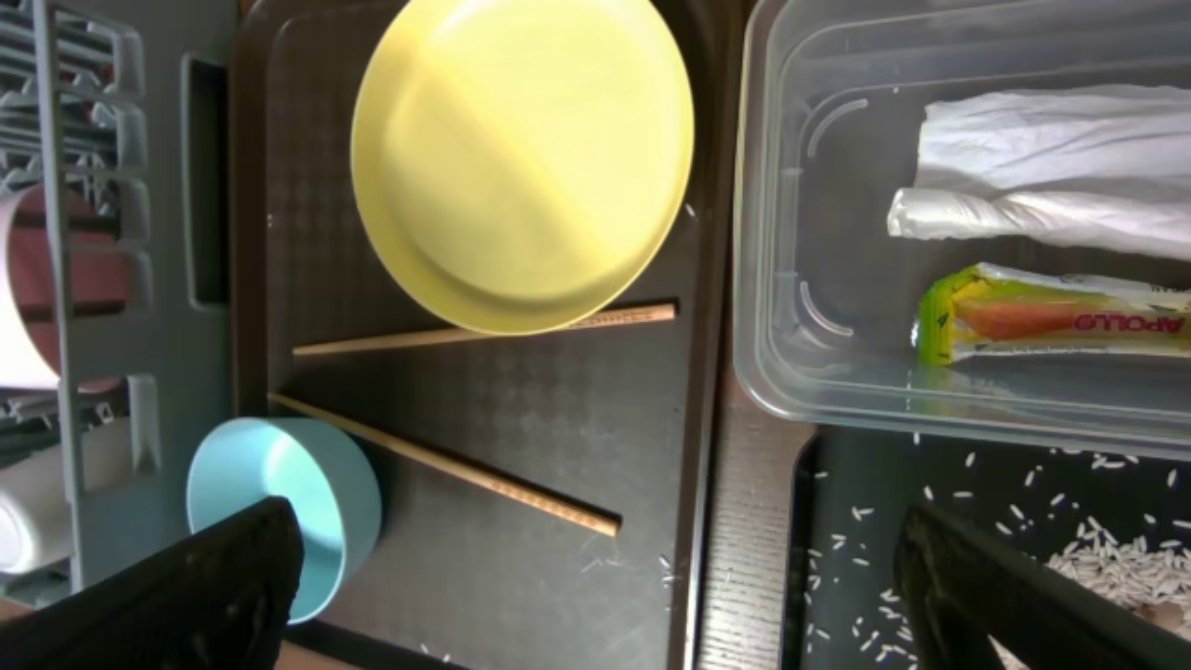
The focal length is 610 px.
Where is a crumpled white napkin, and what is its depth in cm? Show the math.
Pixel: (1061, 177)
Endpoints: (1038, 239), (1051, 89)
Size in pixels = sqrt((1051 - 1038)^2 + (239 - 89)^2) = 151 px
Actual size ≈ 5.5 cm
Distance = focal length * actual size / size in pixels = 610 * 5.5 / 151 = 22.2 cm
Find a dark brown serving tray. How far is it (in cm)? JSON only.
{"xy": [557, 419], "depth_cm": 32.1}
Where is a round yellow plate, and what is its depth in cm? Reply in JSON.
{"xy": [521, 159], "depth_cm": 31.1}
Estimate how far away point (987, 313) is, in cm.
23.1
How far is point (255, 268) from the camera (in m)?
0.380
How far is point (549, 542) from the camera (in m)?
0.329
